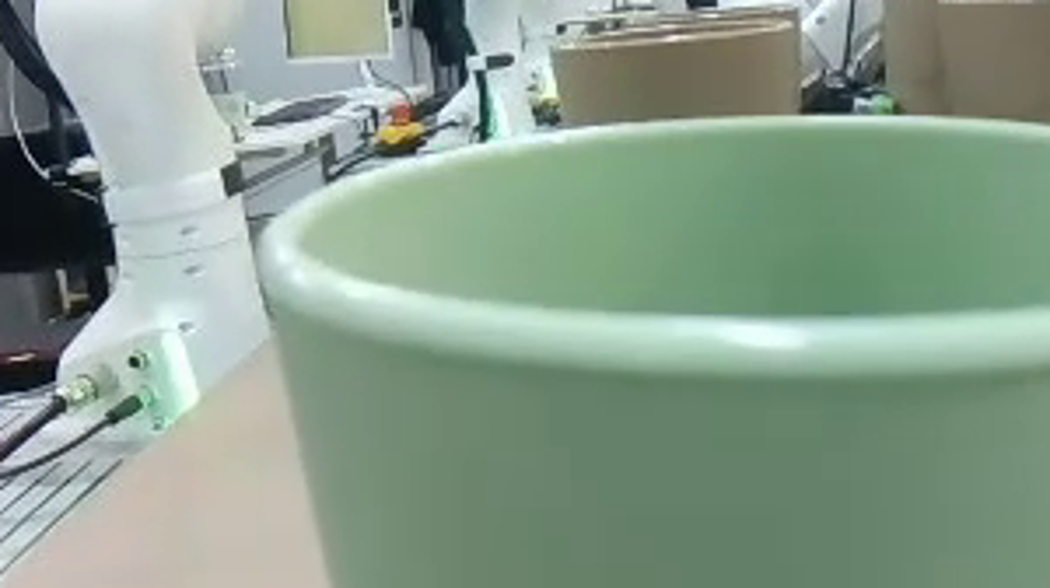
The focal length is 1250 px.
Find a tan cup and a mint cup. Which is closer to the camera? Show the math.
Tan cup: at (715, 61), depth ~ 39.8 cm
Mint cup: at (806, 488), depth ~ 5.8 cm
Depths: 5.8 < 39.8
Answer: mint cup
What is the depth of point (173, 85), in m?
0.863
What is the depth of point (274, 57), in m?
3.931
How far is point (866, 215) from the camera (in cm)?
12.3
